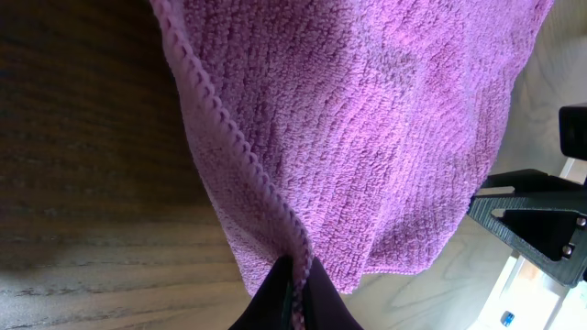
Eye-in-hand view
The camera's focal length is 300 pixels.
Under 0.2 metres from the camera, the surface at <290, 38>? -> yes
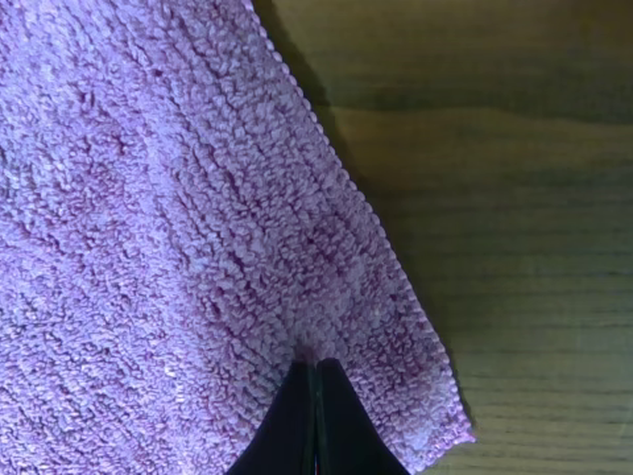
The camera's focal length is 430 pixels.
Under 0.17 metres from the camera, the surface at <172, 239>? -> yes
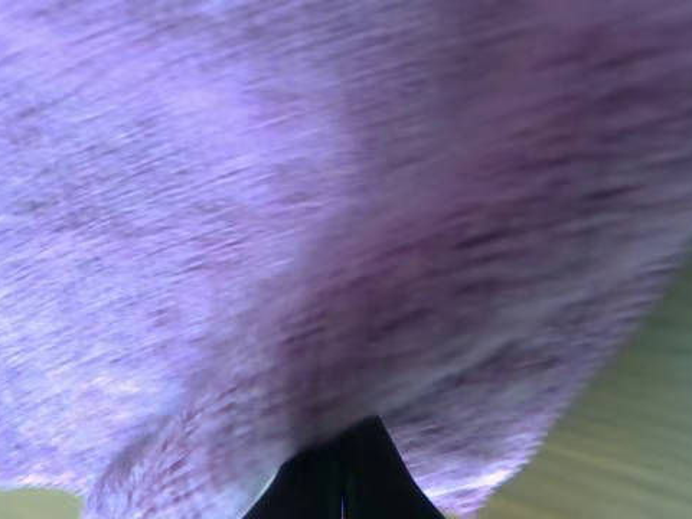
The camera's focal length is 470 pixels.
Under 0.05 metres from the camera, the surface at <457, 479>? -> no
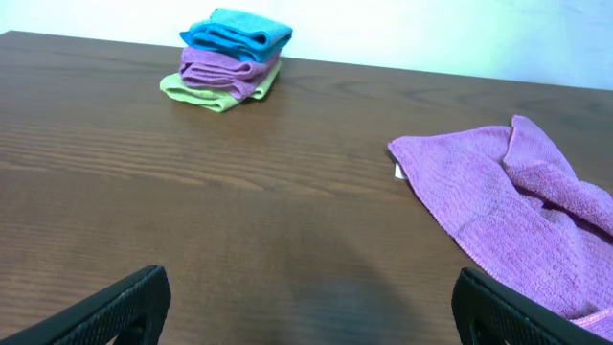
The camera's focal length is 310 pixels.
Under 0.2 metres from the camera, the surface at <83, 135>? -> no
